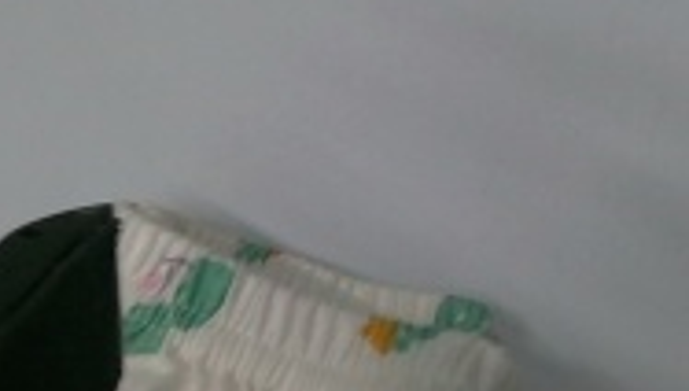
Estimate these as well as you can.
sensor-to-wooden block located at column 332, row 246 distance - wooden block not found
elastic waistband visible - yes
